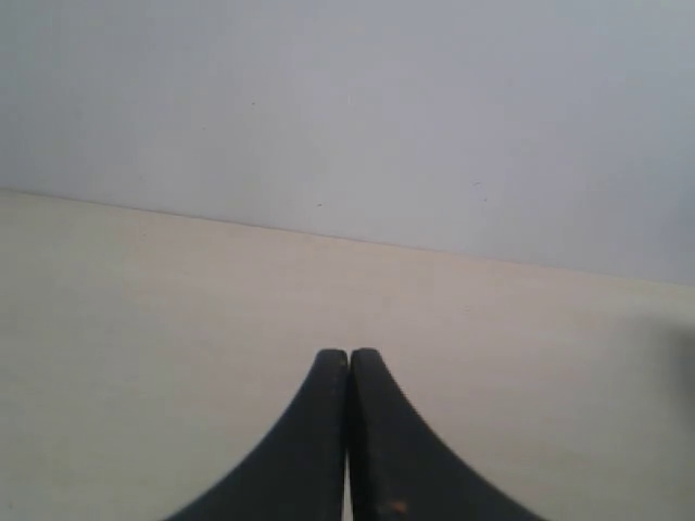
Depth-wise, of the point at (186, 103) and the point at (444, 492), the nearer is the point at (444, 492).
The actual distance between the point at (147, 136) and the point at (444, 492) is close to 71 centimeters.
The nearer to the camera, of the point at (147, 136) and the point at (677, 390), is the point at (677, 390).
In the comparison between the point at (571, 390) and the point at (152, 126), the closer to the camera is the point at (571, 390).
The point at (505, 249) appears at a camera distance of 71 centimeters.
